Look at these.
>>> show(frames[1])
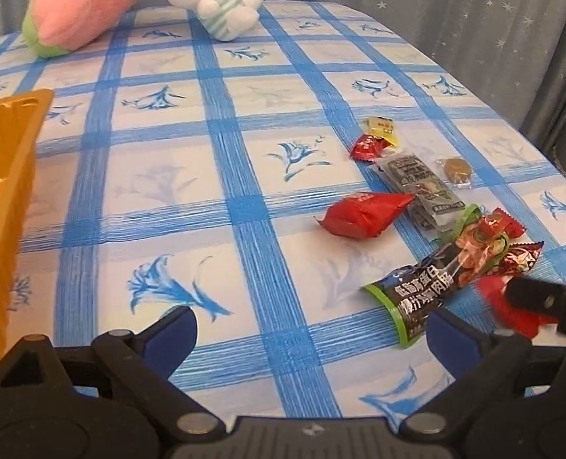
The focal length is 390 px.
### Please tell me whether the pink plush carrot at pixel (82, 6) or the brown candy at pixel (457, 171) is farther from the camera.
pink plush carrot

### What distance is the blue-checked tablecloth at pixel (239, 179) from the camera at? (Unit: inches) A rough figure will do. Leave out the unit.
12

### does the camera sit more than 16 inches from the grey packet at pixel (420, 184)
No.

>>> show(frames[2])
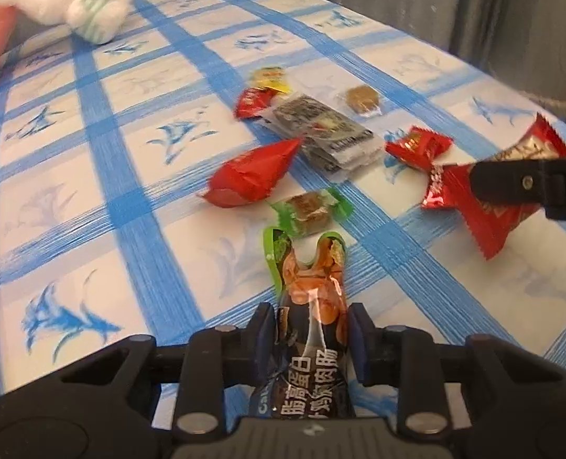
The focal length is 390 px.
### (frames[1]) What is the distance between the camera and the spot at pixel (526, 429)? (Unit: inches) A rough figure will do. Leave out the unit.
2

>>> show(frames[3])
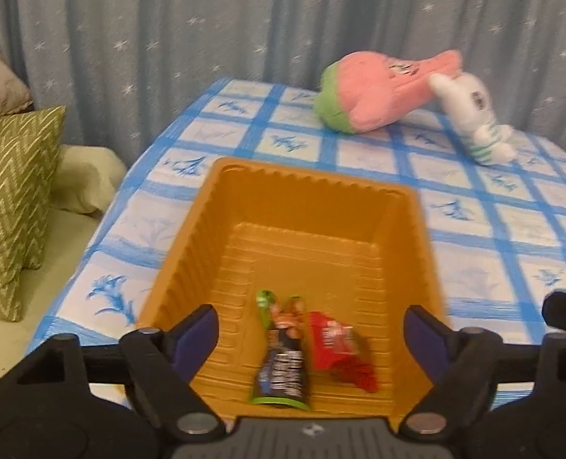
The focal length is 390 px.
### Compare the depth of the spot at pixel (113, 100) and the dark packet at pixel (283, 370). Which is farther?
spot at pixel (113, 100)

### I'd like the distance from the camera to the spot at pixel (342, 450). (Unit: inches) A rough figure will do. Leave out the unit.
2

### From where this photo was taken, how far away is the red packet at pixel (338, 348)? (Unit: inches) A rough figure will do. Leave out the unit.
11

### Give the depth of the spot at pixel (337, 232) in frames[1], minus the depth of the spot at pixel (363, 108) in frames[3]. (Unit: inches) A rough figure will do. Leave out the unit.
-11

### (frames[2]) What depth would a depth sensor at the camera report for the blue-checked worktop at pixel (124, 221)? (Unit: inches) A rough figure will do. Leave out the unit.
9

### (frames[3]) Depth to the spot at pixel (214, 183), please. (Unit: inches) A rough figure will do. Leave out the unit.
15

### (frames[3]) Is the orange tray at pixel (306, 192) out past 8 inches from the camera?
Yes.

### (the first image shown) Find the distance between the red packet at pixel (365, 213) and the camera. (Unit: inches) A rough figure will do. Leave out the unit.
10

